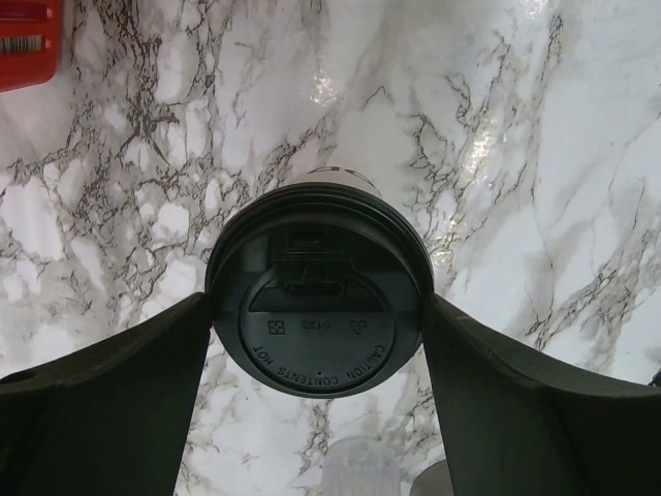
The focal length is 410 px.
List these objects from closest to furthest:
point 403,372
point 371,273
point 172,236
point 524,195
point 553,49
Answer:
point 371,273 → point 553,49 → point 524,195 → point 172,236 → point 403,372

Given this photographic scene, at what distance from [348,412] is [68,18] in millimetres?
319

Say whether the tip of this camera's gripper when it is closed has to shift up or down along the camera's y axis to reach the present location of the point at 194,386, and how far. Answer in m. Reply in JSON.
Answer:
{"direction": "down", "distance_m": 0.025}

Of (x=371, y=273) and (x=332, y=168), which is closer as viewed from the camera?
(x=371, y=273)

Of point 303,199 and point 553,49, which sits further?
point 553,49

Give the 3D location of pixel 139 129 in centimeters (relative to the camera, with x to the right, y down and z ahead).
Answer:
(-11.7, -7.5, 24.3)

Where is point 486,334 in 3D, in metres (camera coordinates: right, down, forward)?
(0.039, 0.021, 0.102)

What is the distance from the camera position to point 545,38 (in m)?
0.212

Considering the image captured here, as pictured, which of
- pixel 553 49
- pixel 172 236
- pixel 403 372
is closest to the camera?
pixel 553 49

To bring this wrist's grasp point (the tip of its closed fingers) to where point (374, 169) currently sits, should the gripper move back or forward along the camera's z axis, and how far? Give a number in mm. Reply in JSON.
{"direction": "forward", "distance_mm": 96}

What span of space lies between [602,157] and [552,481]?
0.228 m

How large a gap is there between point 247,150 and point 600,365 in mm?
290

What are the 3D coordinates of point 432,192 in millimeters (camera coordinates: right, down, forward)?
(61, -37, 248)

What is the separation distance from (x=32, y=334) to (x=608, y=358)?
43.3cm

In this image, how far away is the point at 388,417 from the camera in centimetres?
32.3

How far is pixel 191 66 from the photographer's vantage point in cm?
22.7

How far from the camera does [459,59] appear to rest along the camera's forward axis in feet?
0.716

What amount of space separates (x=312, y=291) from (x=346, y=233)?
2.4 centimetres

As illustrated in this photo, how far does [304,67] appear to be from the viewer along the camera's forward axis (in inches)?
8.84

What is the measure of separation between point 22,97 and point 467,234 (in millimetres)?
284

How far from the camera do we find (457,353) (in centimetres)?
10.6

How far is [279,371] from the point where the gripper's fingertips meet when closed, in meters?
0.029

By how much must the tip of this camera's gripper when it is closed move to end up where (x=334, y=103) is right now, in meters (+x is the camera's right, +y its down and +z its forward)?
(0.007, -0.104, 0.082)

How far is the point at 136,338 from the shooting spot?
0.099 m

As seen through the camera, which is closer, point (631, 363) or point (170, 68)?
point (170, 68)

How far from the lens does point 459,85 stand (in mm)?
223

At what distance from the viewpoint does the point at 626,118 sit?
22.5cm
